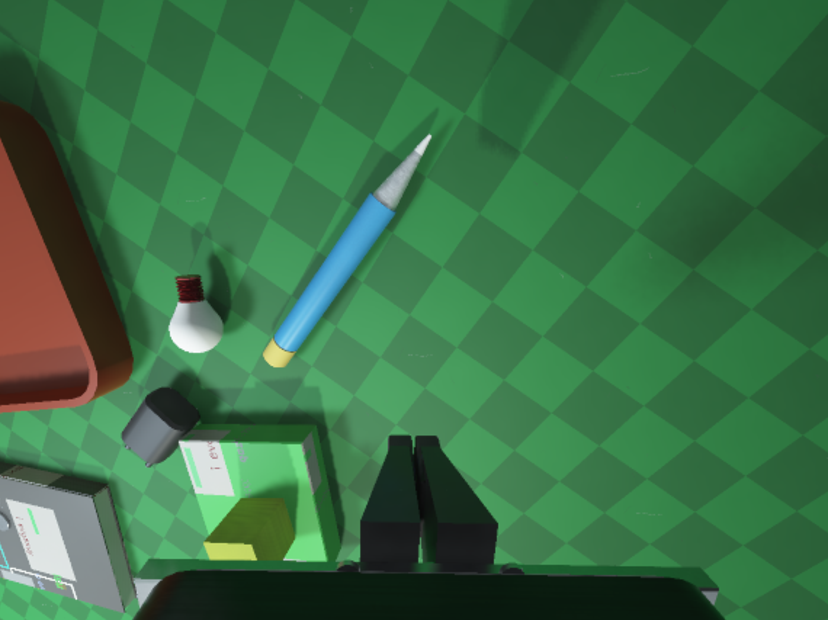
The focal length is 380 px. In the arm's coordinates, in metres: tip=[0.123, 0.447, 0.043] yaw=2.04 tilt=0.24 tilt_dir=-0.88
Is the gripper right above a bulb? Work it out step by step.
Bulb: at (195, 317)
Where the gripper would land: (437, 370)
Error right in the image ≈ -0.134 m
Error up in the image ≈ 0.024 m
Image right, in the arm's axes = (cos(yaw), sin(yaw)) = (cos(2.04), sin(2.04)) = (-0.452, 0.892)
Image up, in the arm's axes = (-sin(yaw), cos(yaw)) = (-0.892, -0.452)
Move = error right × image right + error up × image up = -0.134 × (-0.452, 0.892) + 0.024 × (-0.892, -0.452) = (0.039, -0.130) m
Goal = tip + move = (0.123, 0.447) + (0.039, -0.130) = (0.162, 0.317) m
Length of the move = √(0.039² + (-0.130)²) = 0.136 m
Lined up (within 0.02 m)? 0.136 ≥ 0.02, so no
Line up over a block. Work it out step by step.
Block: at (253, 532)
Where the gripper would land: (437, 370)
Error right in the image ≈ -0.093 m
Error up in the image ≈ -0.091 m
Image right, in the arm's axes = (cos(yaw), sin(yaw)) = (cos(2.04), sin(2.04)) = (-0.452, 0.892)
Image up, in the arm's axes = (-sin(yaw), cos(yaw)) = (-0.892, -0.452)
Move = error right × image right + error up × image up = -0.093 × (-0.452, 0.892) + (-0.091) × (-0.892, -0.452) = (0.123, -0.042) m
Goal = tip + move = (0.123, 0.447) + (0.123, -0.042) = (0.246, 0.405) m
Length of the move = √(0.123² + (-0.042)²) = 0.130 m
Already lined up (within 0.02 m)? 0.130 ≥ 0.02, so no
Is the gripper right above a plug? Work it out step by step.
Plug: at (160, 426)
Where the gripper would land: (437, 370)
Error right in the image ≈ -0.170 m
Error up in the image ≈ -0.050 m
Image right, in the arm's axes = (cos(yaw), sin(yaw)) = (cos(2.04), sin(2.04)) = (-0.452, 0.892)
Image up, in the arm's axes = (-sin(yaw), cos(yaw)) = (-0.892, -0.452)
Move = error right × image right + error up × image up = -0.170 × (-0.452, 0.892) + (-0.050) × (-0.892, -0.452) = (0.121, -0.129) m
Goal = tip + move = (0.123, 0.447) + (0.121, -0.129) = (0.244, 0.318) m
Length of the move = √(0.121² + (-0.129)²) = 0.177 m
Lined up (within 0.02 m)? 0.177 ≥ 0.02, so no
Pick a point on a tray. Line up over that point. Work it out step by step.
Tray: at (2, 270)
Where the gripper would land: (437, 370)
Error right in the image ≈ -0.299 m
Error up in the image ≈ 0.037 m
Image right, in the arm's axes = (cos(yaw), sin(yaw)) = (cos(2.04), sin(2.04)) = (-0.452, 0.892)
Image up, in the arm's axes = (-sin(yaw), cos(yaw)) = (-0.892, -0.452)
Move = error right × image right + error up × image up = -0.299 × (-0.452, 0.892) + 0.037 × (-0.892, -0.452) = (0.102, -0.283) m
Goal = tip + move = (0.123, 0.447) + (0.102, -0.283) = (0.225, 0.164) m
Length of the move = √(0.102² + (-0.283)²) = 0.301 m
Already lined up (within 0.02 m)? 0.301 ≥ 0.02, so no
